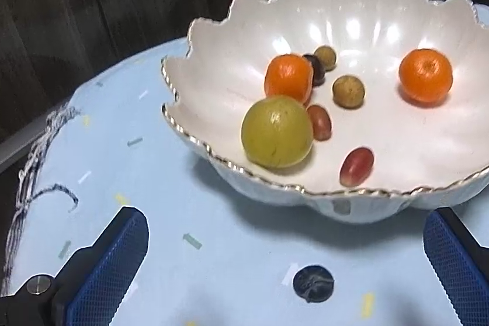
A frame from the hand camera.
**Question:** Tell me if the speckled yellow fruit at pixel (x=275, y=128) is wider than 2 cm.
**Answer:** yes

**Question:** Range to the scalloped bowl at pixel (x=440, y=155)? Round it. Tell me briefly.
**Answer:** Close to 24 cm.

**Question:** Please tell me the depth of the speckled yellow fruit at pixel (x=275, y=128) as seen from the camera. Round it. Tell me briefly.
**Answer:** 22 cm from the camera.

